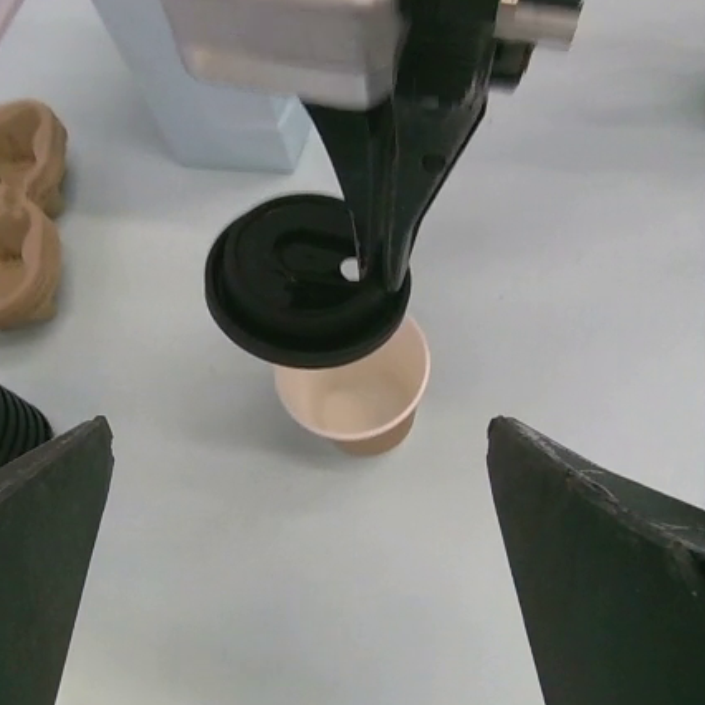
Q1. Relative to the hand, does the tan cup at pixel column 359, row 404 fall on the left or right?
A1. right

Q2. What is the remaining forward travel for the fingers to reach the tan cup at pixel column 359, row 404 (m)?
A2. 0.178 m

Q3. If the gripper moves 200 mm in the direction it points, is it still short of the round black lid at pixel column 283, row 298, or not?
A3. nope

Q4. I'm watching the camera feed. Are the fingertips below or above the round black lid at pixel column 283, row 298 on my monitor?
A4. below

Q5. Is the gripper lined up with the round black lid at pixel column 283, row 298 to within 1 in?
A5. nope

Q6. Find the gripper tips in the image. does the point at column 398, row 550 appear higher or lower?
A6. lower

